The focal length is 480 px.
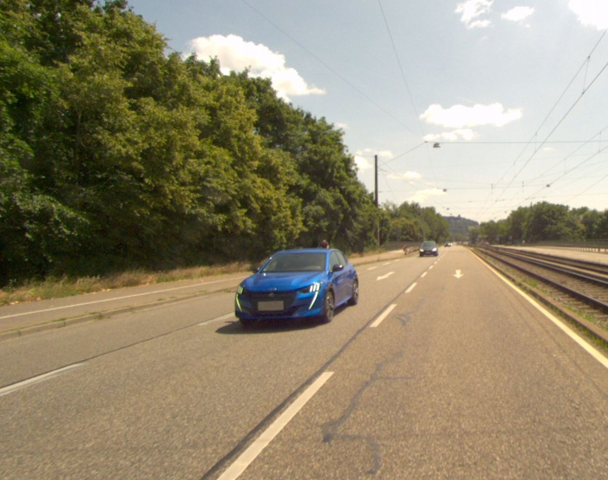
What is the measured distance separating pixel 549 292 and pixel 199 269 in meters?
16.2

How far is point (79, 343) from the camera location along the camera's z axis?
10.5m

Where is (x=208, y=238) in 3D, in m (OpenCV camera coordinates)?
(-4.06, -0.05, 25.42)

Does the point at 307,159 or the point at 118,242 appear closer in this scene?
the point at 118,242

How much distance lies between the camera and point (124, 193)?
63.4 feet

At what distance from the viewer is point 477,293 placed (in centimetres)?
1343

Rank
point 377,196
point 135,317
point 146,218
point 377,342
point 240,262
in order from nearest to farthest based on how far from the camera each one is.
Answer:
point 377,342, point 135,317, point 146,218, point 240,262, point 377,196

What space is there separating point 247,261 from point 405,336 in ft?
66.1

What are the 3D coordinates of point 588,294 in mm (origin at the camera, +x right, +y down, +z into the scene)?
(8095, 1609, 12037)

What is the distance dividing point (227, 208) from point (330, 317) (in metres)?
17.7

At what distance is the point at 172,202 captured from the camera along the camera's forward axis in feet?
69.6

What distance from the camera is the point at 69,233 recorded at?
59.3 ft

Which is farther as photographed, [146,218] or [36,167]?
[146,218]

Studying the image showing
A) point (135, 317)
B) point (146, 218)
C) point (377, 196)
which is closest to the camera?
point (135, 317)

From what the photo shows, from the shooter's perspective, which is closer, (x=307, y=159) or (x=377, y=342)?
(x=377, y=342)

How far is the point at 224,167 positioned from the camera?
2377 cm

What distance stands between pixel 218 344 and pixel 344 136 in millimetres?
35872

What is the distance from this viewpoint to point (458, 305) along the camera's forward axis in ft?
37.0

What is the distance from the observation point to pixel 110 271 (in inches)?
796

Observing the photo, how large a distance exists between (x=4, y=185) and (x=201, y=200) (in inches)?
296

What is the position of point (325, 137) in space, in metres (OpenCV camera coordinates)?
(2.25, -8.44, 40.84)

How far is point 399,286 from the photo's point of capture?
56.3ft

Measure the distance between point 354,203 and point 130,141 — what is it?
81.0 feet
